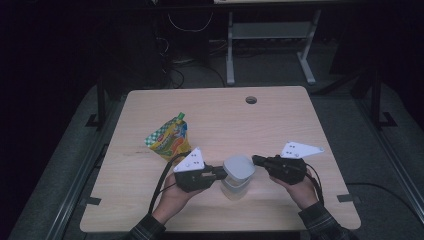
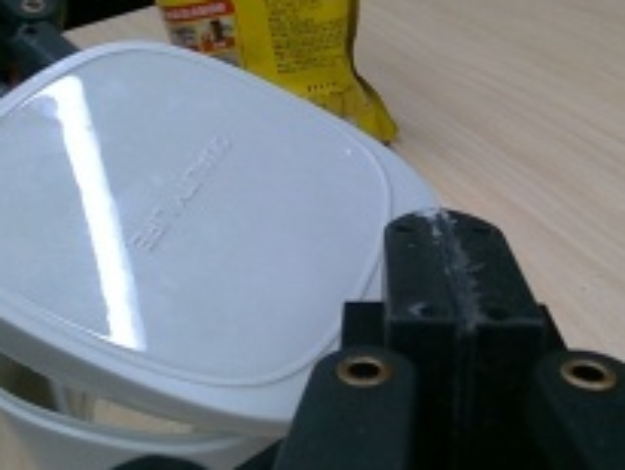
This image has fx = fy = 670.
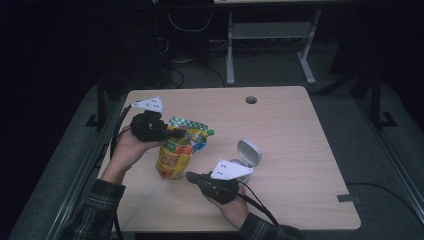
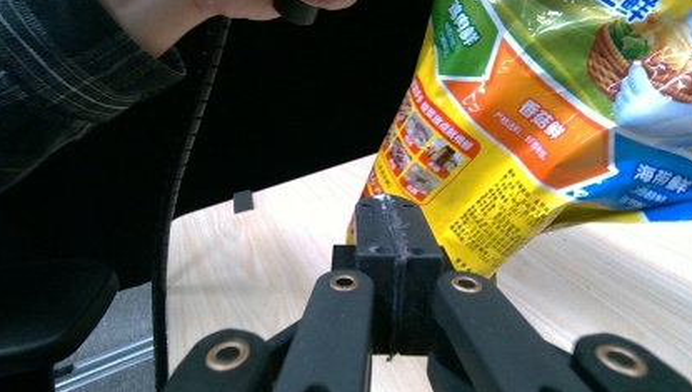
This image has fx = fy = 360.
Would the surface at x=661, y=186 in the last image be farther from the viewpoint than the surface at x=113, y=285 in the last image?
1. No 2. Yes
1
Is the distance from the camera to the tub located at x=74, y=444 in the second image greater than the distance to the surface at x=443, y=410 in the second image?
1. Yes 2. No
1
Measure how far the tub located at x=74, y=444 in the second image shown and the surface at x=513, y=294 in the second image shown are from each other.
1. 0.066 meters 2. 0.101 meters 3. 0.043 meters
1
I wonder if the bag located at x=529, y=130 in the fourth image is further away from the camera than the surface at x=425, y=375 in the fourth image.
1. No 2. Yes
1
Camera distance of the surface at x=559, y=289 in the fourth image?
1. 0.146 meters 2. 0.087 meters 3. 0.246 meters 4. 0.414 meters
3
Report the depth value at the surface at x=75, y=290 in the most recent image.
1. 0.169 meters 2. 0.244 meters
2
